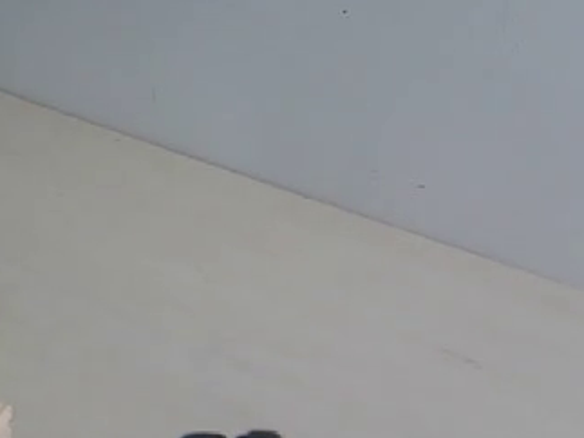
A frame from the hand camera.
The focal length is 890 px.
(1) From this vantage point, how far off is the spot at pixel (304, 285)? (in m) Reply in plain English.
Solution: Looking through the camera, the spot at pixel (304, 285) is about 0.666 m away.
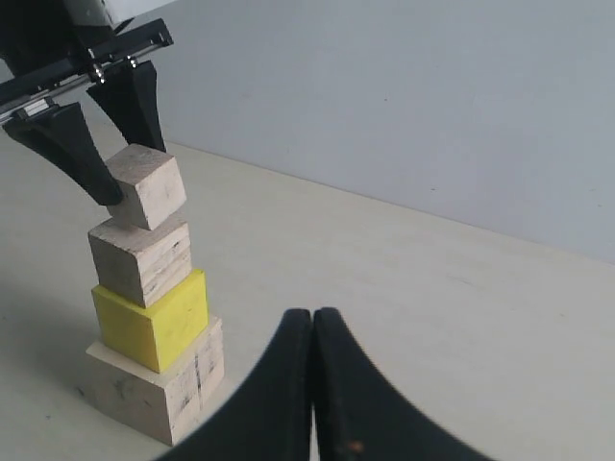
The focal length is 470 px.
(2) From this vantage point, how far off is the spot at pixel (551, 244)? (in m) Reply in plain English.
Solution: Looking through the camera, the spot at pixel (551, 244) is about 0.681 m away.
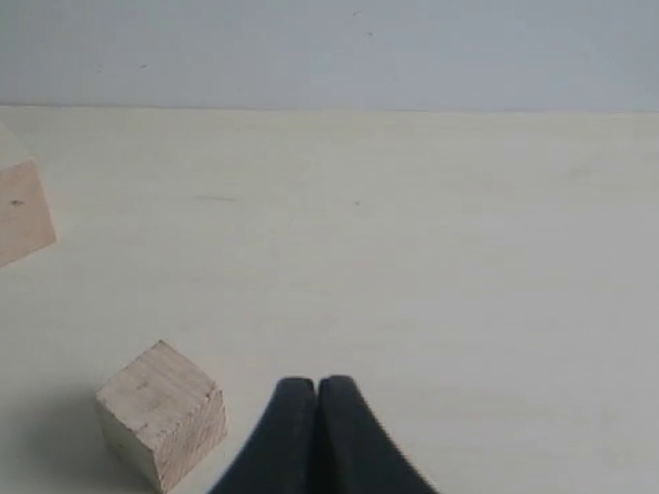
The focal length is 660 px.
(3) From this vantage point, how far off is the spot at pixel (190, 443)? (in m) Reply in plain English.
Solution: Looking through the camera, the spot at pixel (190, 443) is about 0.361 m away.
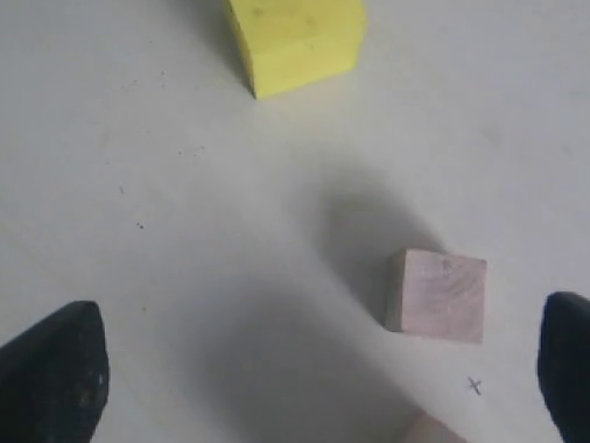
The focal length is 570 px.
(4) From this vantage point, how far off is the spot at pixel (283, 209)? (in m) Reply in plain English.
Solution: Looking through the camera, the spot at pixel (283, 209) is about 0.316 m away.
